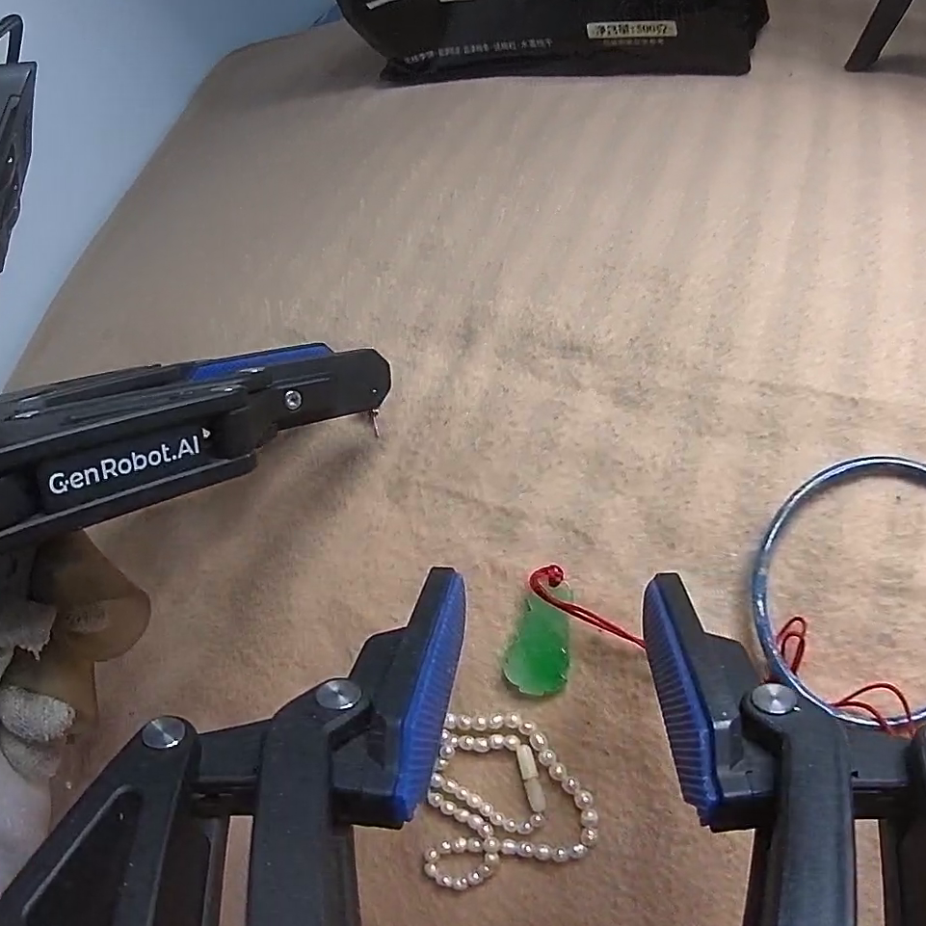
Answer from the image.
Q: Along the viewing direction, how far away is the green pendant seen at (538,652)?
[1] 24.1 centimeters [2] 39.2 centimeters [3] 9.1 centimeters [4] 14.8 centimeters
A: 4
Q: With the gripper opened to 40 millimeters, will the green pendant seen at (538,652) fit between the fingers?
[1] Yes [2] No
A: 1
